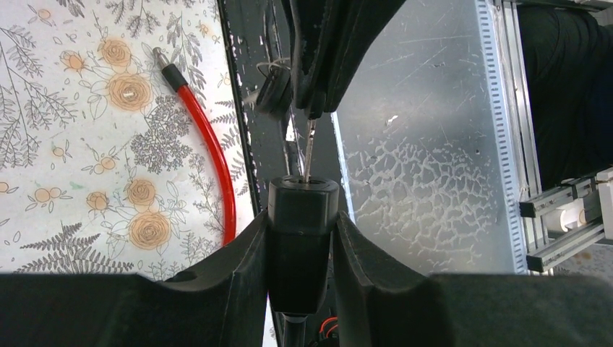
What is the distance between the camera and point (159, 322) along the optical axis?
0.118ft

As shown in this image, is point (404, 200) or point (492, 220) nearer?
point (404, 200)

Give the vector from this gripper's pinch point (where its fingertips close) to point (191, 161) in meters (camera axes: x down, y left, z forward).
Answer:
(-0.036, 0.128, 0.198)

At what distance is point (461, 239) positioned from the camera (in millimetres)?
524

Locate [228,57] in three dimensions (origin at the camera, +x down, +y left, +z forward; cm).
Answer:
(-14.2, 9.4, 36.8)

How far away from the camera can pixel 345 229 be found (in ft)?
0.38

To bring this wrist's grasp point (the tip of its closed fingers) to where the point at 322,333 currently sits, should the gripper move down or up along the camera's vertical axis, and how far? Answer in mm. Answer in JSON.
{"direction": "down", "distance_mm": 181}

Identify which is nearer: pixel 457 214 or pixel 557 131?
pixel 457 214

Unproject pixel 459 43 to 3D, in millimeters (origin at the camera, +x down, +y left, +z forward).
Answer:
(-233, -264, 539)

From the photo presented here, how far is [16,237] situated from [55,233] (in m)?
0.03

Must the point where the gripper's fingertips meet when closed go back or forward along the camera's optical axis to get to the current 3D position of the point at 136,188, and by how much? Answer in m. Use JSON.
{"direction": "forward", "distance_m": 0.174}

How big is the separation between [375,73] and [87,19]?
0.35 m

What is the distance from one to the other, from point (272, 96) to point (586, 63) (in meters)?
0.86

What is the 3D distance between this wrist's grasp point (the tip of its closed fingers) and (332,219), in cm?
3.4

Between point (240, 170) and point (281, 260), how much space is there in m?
0.27

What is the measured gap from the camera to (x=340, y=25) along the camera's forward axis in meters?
0.09

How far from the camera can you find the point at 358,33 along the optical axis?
0.09 meters

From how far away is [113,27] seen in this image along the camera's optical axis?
31.8cm

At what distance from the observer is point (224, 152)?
36.2 cm

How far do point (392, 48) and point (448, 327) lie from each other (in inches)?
19.79

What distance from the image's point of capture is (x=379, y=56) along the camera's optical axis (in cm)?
46.1

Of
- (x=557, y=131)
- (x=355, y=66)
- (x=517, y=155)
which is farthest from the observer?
(x=557, y=131)

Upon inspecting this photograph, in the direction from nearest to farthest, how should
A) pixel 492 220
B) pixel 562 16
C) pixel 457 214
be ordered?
1. pixel 457 214
2. pixel 492 220
3. pixel 562 16

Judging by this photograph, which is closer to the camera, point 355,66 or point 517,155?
point 355,66

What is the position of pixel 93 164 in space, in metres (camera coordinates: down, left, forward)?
(-0.012, 0.214, 0.307)

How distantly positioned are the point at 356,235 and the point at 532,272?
668mm

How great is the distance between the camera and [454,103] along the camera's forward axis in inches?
20.75
